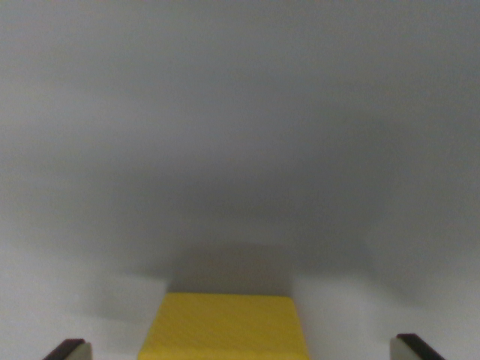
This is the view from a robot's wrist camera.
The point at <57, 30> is 0.000 metres above the table.
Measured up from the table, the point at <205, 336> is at 0.034 metres.
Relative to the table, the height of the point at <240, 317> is 0.021 metres.
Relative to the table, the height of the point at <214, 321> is 0.024 metres.
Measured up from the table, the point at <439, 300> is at 0.000 metres.
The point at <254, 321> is 0.022 metres above the table.
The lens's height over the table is 0.152 metres.
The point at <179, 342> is 0.038 metres above the table.
